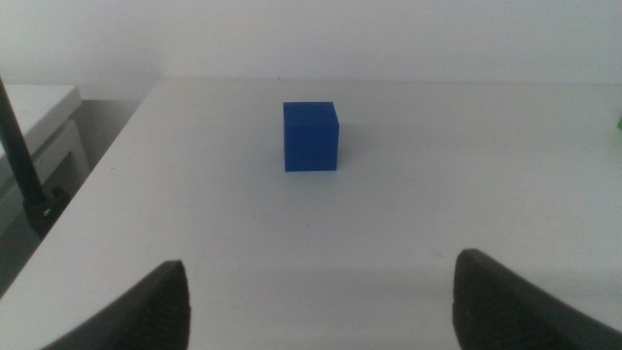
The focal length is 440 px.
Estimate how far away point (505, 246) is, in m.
0.348
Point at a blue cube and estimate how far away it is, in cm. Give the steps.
Pixel: (311, 136)
Endpoints: (310, 102), (312, 170)
Size in pixels = sqrt((312 - 310)^2 + (170 - 102)^2) = 68 px
Actual size ≈ 6.7 cm
Depth = focal length * actual size / size in pixels = 440 * 6.7 / 68 = 43.4 cm
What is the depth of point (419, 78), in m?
0.627
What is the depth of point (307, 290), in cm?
31.0
